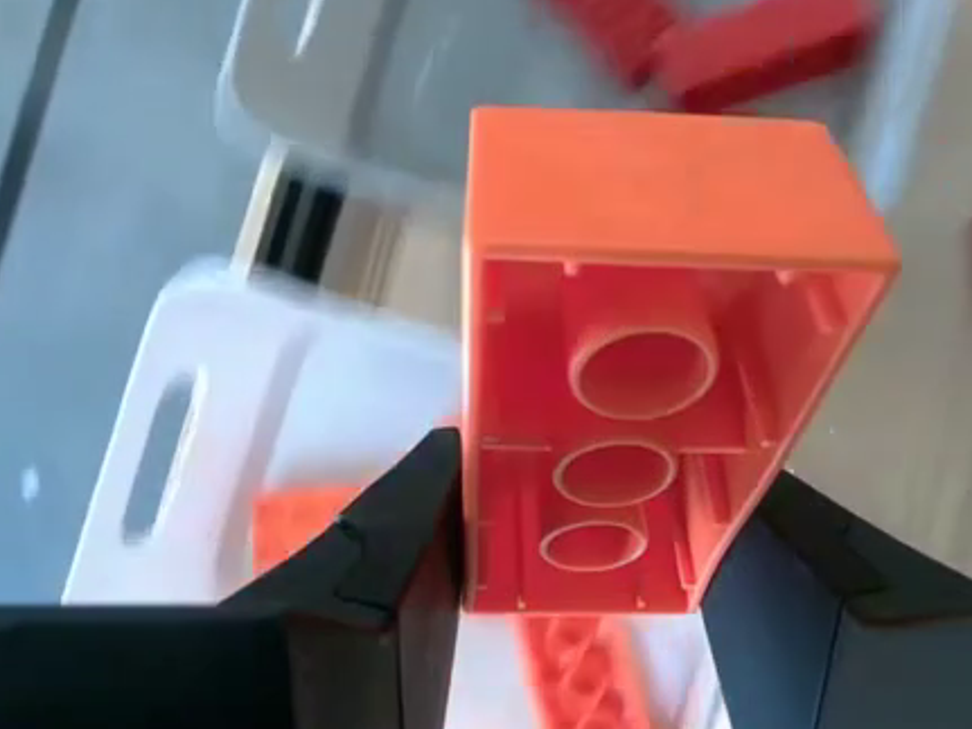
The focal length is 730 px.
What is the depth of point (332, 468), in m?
0.284
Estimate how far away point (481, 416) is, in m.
0.077
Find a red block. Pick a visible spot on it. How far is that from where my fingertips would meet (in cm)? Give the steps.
Where the fingertips would meet: pixel (578, 468), depth ≈ 11.0 cm
Red block: pixel (788, 39), depth ≈ 22.2 cm
Forward = object depth - fingertip depth = 22.2 - 11.0 = 11.2 cm
Right of the fingertips ≈ 7.5 cm
Down from the fingertips ≈ -11.1 cm
Total distance = sqrt(forward^2 + right^2 + down^2) = sqrt(11.2^2 + 7.5^2 + (-11.1)^2) = 17.5 cm
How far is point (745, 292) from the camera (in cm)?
7.6
